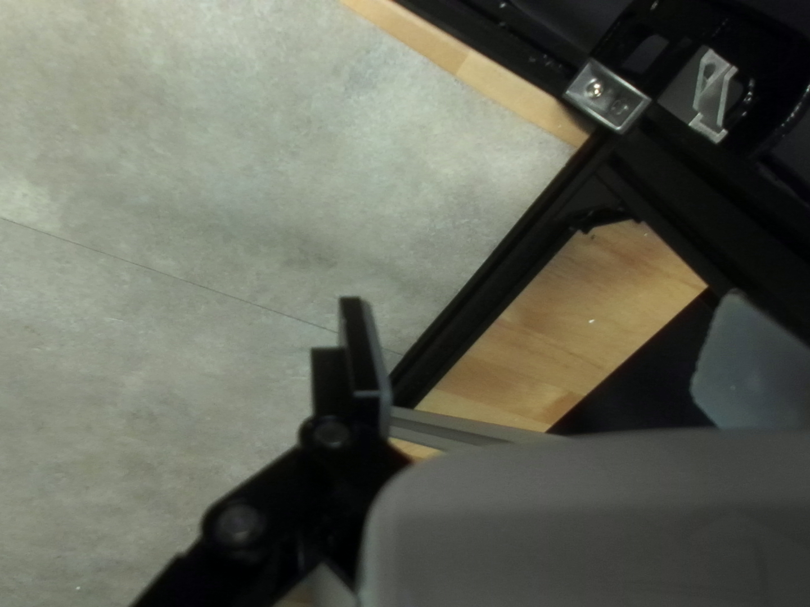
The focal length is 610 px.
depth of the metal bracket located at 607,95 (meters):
0.293
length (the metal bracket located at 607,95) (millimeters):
35
